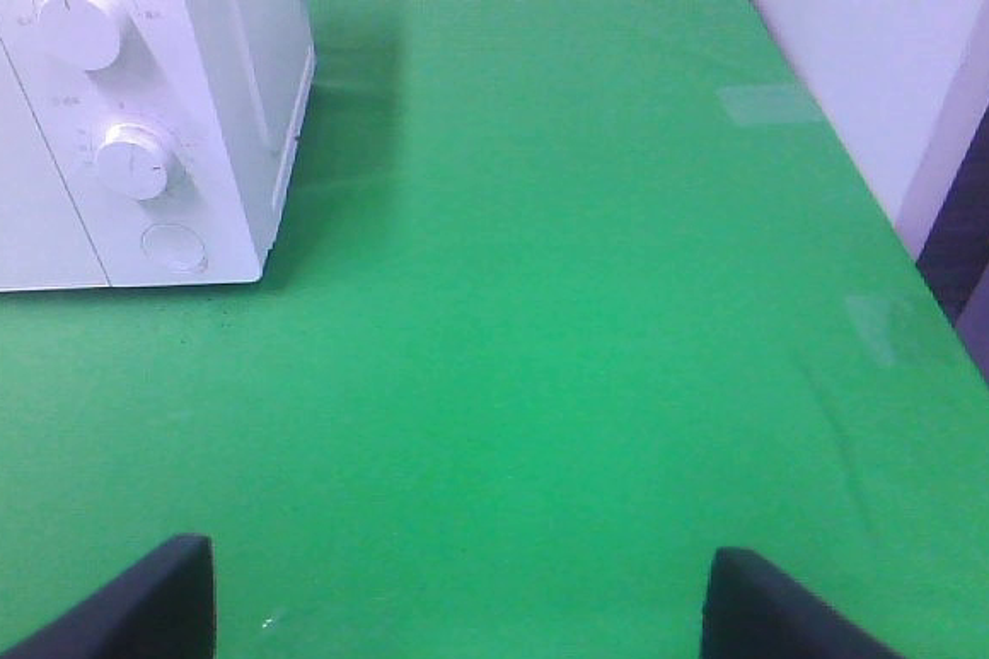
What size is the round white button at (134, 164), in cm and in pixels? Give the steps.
Actual size ≈ 3.7 cm
Edges: (119, 193), (152, 133)
Size in the image = √((152 - 119)² + (193 - 133)²) = 68 px
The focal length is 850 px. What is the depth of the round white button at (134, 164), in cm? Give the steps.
Depth = focal length × actual size / size in the image = 850 × 3.7 / 68 = 46.2 cm
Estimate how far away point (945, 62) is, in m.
0.500
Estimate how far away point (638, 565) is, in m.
0.404
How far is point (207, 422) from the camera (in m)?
0.470
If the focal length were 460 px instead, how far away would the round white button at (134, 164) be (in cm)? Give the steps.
Depth = focal length × actual size / size in the image = 460 × 3.7 / 68 = 25.0 cm
